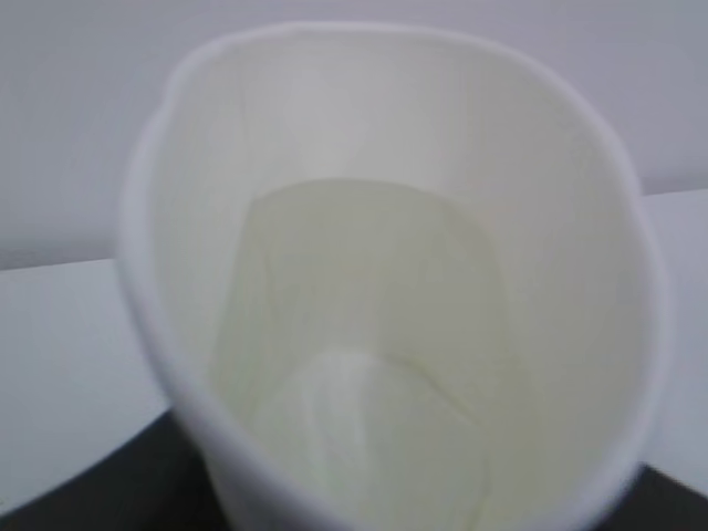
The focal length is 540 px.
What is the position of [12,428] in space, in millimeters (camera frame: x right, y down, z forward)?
(-143, 76, 230)

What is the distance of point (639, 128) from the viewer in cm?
37.7

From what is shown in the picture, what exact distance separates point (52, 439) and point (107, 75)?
6.72 inches

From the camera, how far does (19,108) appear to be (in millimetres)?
273

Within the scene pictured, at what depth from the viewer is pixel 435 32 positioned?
297mm

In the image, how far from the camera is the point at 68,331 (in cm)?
27.5

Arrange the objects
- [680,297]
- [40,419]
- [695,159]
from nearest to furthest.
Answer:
1. [40,419]
2. [680,297]
3. [695,159]

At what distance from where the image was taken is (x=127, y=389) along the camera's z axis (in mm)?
247

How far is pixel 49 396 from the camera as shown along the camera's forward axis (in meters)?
0.244

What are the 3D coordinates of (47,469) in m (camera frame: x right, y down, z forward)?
(-0.121, 0.087, 0.216)

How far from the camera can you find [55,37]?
255 mm

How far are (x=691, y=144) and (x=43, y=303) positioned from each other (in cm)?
43.5

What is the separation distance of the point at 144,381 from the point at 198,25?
171 millimetres

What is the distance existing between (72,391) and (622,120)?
362 mm

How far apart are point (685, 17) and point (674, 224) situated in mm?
129

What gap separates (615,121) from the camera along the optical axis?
36.8 cm

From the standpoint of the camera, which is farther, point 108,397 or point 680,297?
point 680,297

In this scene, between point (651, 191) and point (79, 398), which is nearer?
point (79, 398)

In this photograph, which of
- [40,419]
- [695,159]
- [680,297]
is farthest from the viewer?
[695,159]

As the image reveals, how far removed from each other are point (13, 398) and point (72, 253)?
4.57 inches

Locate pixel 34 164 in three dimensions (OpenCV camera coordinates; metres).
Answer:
(-0.171, -0.045, 0.294)

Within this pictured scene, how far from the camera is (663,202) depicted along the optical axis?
1.270 feet
